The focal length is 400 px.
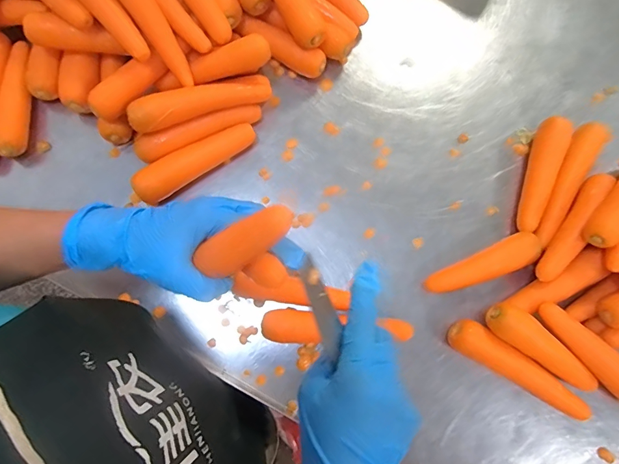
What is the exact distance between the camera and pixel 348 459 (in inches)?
10.26

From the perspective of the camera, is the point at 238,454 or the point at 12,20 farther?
the point at 12,20

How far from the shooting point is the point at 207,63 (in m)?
0.516

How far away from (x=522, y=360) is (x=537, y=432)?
0.351 ft

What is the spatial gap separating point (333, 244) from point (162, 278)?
278 millimetres

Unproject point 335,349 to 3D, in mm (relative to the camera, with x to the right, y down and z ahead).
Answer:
(18, 83, 280)

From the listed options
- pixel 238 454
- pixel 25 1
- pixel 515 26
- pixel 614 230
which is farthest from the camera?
pixel 515 26

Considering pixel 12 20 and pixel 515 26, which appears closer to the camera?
pixel 12 20

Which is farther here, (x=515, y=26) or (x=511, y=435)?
(x=515, y=26)

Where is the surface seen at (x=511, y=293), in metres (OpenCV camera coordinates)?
(0.270, 0.082, 0.530)

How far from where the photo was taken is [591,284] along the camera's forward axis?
521 mm

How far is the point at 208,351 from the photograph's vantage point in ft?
1.664

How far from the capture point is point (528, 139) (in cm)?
58.1

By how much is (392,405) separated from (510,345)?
0.882ft

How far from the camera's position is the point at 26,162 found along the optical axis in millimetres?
551

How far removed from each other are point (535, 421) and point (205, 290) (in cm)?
46.0

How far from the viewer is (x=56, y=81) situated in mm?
540

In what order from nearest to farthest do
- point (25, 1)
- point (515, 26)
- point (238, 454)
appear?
point (238, 454) → point (25, 1) → point (515, 26)

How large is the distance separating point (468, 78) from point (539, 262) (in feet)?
0.956

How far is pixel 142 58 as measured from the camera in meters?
0.489

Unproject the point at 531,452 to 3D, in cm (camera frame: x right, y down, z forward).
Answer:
(27.6, 27.4, 49.6)

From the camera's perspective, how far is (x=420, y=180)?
56.3 centimetres

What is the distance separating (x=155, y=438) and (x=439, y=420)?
1.179ft
